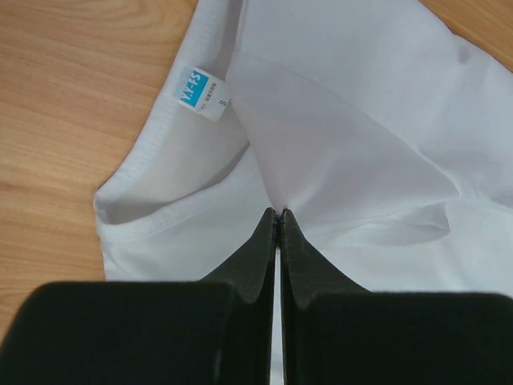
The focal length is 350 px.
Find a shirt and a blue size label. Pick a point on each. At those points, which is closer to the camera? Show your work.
Shirt: at (365, 114), depth ~ 24.8 cm
Blue size label: at (192, 92), depth ~ 21.2 cm
Depths: 21.2 < 24.8
Answer: blue size label
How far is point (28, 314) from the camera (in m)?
0.03
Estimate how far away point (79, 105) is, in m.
0.20
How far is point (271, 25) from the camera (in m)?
0.21
